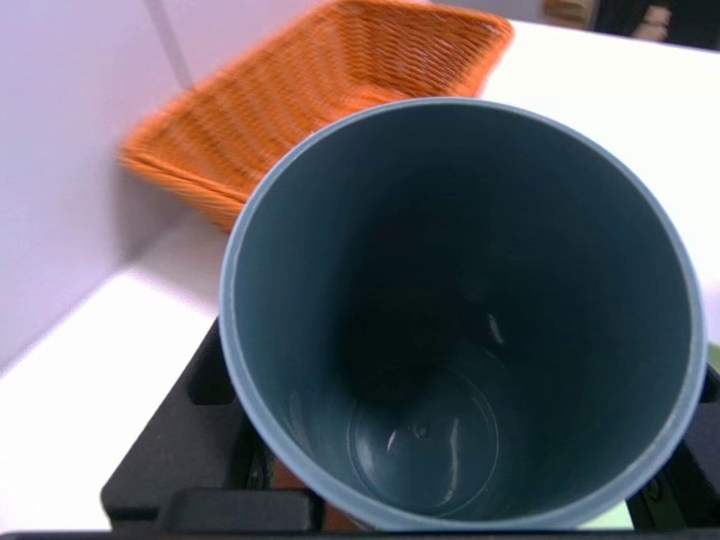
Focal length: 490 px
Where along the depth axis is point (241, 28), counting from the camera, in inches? 16.1 in
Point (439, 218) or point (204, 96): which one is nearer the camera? Point (439, 218)
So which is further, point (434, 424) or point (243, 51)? Point (243, 51)
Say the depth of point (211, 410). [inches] 3.5 in
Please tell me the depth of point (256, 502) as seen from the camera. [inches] 2.7 in
